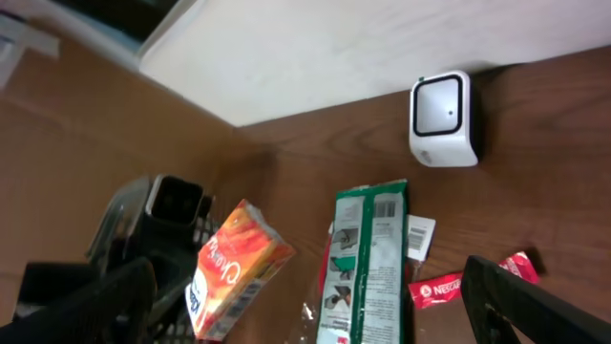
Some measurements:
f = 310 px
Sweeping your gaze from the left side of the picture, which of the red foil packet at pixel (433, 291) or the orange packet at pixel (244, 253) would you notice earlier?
the orange packet
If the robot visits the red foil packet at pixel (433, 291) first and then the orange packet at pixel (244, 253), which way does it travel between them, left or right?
left
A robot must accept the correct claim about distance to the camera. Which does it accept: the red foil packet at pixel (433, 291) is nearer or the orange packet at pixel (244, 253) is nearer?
the orange packet is nearer
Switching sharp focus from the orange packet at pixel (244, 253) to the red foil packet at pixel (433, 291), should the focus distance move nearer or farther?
farther
